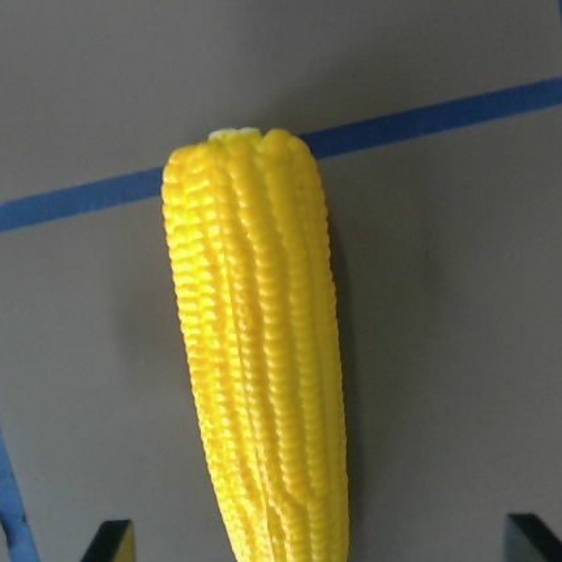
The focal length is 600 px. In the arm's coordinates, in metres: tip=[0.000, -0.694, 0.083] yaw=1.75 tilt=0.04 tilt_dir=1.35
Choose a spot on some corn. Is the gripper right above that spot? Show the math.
Corn: pixel (244, 209)
Where the gripper would land: (300, 478)
Gap right in the picture ≈ -0.017 m
Gap up in the picture ≈ 0.086 m
Picture right, in the arm's axes = (cos(yaw), sin(yaw)) = (cos(1.75), sin(1.75)) = (-0.178, 0.984)
Picture up, in the arm's axes = (-sin(yaw), cos(yaw)) = (-0.984, -0.178)
Move = gap right × picture right + gap up × picture up = -0.017 × (-0.178, 0.984) + 0.086 × (-0.984, -0.178) = (-0.082, -0.032) m
Goal = tip + move = (0.000, -0.694) + (-0.082, -0.032) = (-0.082, -0.726) m
Length of the move = √((-0.082)² + (-0.032)²) = 0.088 m
Lined up (within 0.02 m)? 0.088 ≥ 0.02, so no
